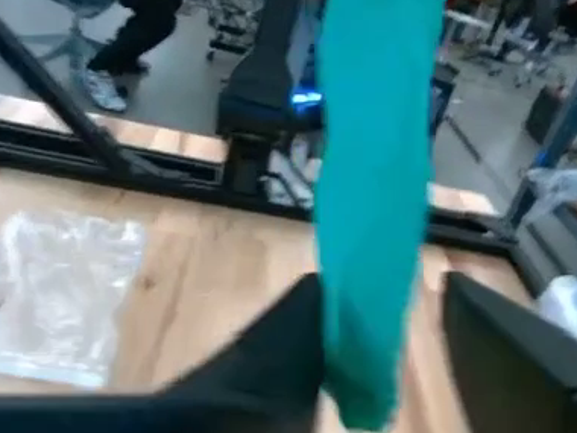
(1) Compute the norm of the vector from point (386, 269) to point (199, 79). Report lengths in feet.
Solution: Measured point to point, point (386, 269) and point (199, 79) are 10.9 feet apart.
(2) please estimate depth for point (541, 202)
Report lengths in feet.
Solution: Seen from the camera, point (541, 202) lies at a depth of 5.7 feet.
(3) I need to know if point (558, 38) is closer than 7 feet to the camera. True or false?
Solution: False.
